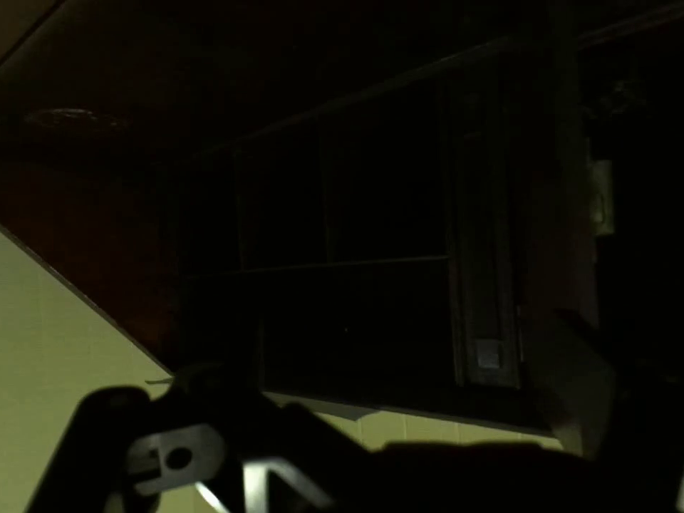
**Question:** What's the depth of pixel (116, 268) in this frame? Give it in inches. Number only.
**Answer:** 21.8

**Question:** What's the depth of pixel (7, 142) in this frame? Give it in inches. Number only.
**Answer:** 17.8

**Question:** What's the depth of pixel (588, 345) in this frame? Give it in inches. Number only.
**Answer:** 5.4

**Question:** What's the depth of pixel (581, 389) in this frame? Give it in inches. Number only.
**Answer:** 5.5

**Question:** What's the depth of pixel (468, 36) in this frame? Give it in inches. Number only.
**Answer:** 12.9

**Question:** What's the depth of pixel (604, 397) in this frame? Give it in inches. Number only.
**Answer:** 5.1

